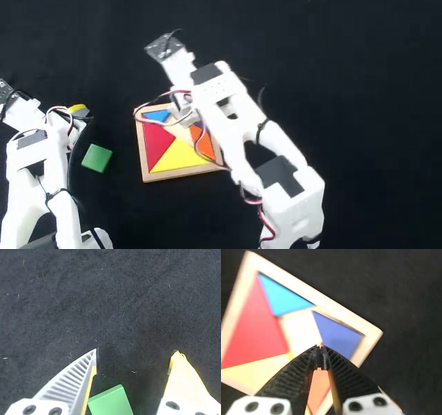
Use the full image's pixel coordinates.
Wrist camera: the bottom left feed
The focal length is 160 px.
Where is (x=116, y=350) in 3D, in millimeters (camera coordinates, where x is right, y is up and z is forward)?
(9, -20, 152)

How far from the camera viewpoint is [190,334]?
0.170m

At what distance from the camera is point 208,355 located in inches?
6.90

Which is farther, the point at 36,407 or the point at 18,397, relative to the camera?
the point at 18,397

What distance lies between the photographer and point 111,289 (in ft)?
0.496

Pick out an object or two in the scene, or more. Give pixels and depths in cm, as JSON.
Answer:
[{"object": "green square", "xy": [110, 401], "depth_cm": 14.0}]

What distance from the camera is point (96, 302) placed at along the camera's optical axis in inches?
5.82

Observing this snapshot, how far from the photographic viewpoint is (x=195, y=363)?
0.564 feet

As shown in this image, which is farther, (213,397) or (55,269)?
(213,397)

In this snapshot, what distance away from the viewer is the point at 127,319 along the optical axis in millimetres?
154

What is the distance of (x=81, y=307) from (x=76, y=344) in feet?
0.114

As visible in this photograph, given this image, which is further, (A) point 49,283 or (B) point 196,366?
(B) point 196,366

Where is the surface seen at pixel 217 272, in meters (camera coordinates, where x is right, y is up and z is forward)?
(0.125, 0.065, 0.177)

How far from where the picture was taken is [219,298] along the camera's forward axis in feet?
0.583

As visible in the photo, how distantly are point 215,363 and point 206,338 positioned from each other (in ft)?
0.100

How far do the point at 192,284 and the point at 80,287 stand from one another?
0.120 meters

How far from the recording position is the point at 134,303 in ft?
0.512

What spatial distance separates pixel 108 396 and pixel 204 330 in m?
0.126
